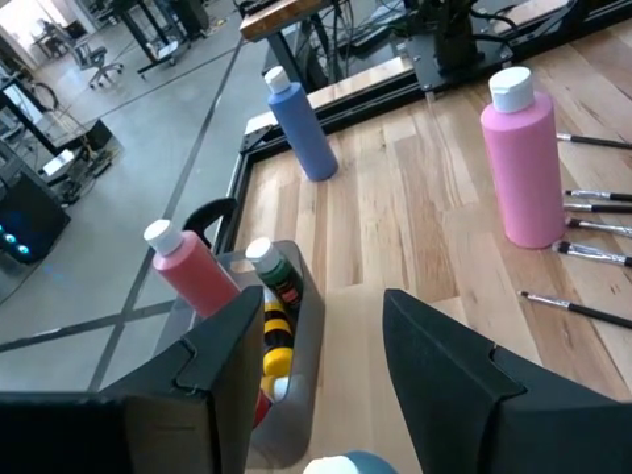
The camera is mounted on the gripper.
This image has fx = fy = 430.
[request] Where is the white cap at 511,83 left-right relative to the gripper fingers, and how far, in mm? No need to be exact.
[reply] Just about 148 mm right.
[request] How much lateral travel brings the tool tip in line with the small red bottle, in mm? No need to be exact.
[reply] Roughly 104 mm left.
[request] What forward distance along the gripper's pointing direction separates the fingertips from the small red bottle, in mm? No need to be exact.
[reply] 264 mm in the pointing direction.
[request] Advance the TCP 150 mm along its approach direction: would it remain short of the white cap at 511,83? (yes/no)
[reply] Yes.
